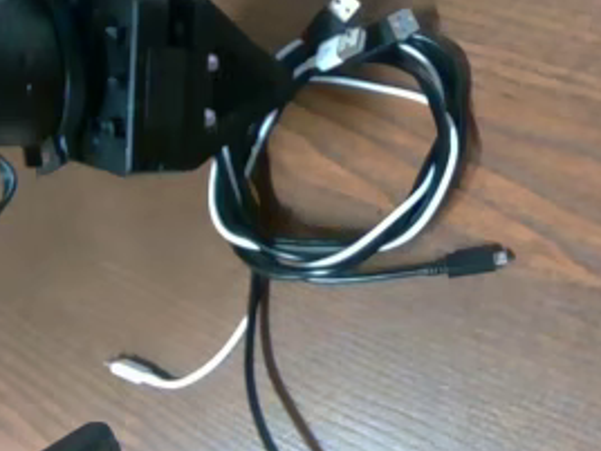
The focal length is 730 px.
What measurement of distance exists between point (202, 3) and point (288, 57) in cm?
9.5

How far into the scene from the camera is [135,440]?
371 mm

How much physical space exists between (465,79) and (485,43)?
0.065ft

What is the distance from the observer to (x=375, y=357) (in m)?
0.326

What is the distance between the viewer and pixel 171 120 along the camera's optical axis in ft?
0.881

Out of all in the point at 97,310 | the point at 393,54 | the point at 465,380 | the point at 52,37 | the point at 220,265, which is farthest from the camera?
the point at 97,310

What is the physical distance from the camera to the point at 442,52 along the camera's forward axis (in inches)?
13.28

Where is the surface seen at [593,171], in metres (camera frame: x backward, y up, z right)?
(-0.303, 0.024, 0.128)

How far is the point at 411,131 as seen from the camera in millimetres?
344

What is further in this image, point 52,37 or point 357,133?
point 357,133

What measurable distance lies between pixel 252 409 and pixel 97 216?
14.2 centimetres

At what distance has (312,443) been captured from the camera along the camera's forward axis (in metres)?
0.330

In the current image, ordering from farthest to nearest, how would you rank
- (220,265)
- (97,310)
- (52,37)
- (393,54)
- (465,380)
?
(97,310) > (220,265) > (393,54) > (465,380) > (52,37)

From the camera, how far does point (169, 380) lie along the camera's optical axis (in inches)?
14.57

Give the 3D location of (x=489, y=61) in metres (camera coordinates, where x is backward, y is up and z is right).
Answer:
(-0.335, 0.077, 0.090)

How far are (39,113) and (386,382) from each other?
0.580ft

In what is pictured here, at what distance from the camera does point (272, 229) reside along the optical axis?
36.4 centimetres

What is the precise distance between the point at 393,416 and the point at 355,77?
165 millimetres

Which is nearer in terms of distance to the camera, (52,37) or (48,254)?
(52,37)

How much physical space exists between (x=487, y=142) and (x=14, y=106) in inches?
7.61

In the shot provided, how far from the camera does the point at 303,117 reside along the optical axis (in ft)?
1.218

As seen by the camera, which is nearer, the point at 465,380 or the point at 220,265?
the point at 465,380

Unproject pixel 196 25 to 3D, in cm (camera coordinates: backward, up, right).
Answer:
(-26.9, 7.2, -3.6)
